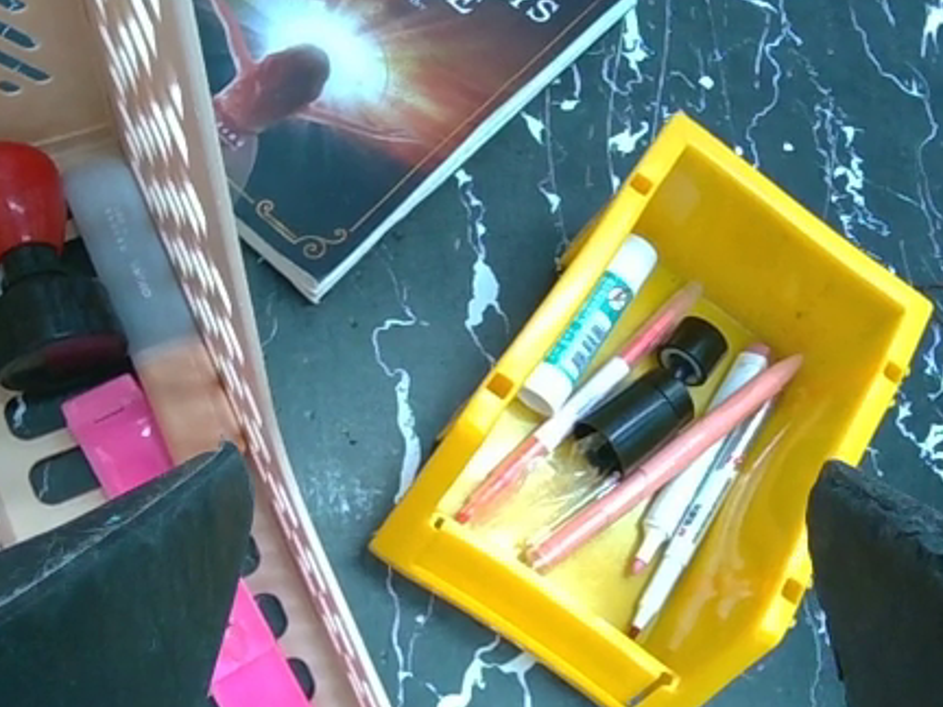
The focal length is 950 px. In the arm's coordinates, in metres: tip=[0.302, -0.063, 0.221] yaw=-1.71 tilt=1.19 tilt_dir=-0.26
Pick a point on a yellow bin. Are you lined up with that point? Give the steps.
Yellow bin: pixel (806, 297)
Spot straight below the gripper: (355, 564)
Gap right in the image ≈ 0.159 m
Gap up in the image ≈ 0.100 m
Image right, in the arm's axes = (cos(yaw), sin(yaw)) = (cos(-1.71), sin(-1.71)) = (-0.139, -0.990)
Image up, in the arm's axes = (-sin(yaw), cos(yaw)) = (0.990, -0.139)
Move = gap right × image right + gap up × image up = 0.159 × (-0.139, -0.990) + 0.100 × (0.990, -0.139) = (0.077, -0.171) m
New position = tip + move = (0.302, -0.063) + (0.077, -0.171) = (0.379, -0.234) m
Length of the move = √(0.077² + (-0.171)²) = 0.188 m
Lined up (within 0.02 m)? 0.188 ≥ 0.02, so no
